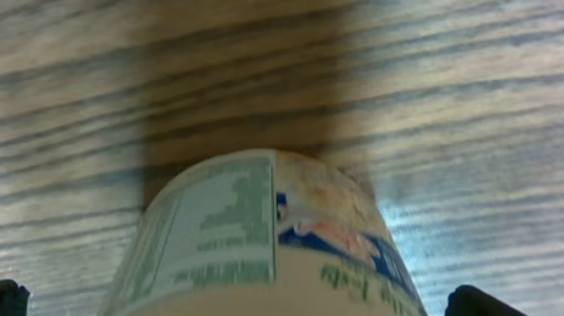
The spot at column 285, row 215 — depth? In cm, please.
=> Depth: 8 centimetres.
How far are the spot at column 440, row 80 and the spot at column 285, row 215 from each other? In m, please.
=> Estimated: 0.05 metres.
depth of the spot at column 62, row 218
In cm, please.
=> Somewhere near 11 centimetres.
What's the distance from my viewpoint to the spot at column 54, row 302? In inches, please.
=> It's 5 inches away.
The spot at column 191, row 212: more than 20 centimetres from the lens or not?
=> no
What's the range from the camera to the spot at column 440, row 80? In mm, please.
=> It's about 103 millimetres away.
